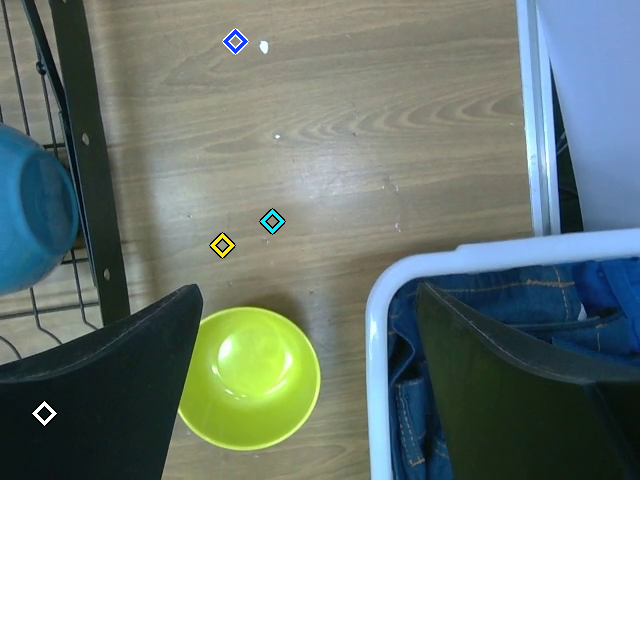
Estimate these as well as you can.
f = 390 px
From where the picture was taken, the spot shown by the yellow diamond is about 33.7 centimeters away.
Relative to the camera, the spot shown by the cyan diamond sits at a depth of 33.9 centimeters.
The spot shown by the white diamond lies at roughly 6.7 centimeters from the camera.
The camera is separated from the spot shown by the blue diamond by 32.3 centimeters.
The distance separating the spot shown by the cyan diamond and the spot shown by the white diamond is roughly 27.6 centimeters.
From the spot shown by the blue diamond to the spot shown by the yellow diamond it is 17.0 centimeters.
